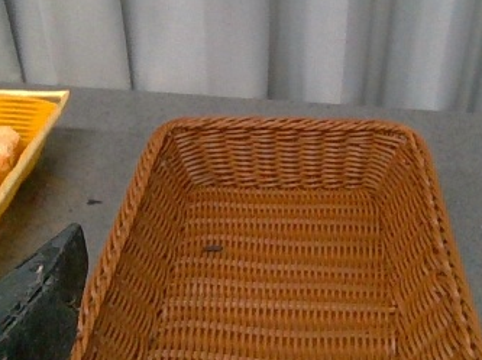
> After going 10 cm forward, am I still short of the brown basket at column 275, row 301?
yep
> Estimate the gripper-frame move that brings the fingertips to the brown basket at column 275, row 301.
left by 0.1 cm, then down by 26.1 cm, then forward by 21.7 cm
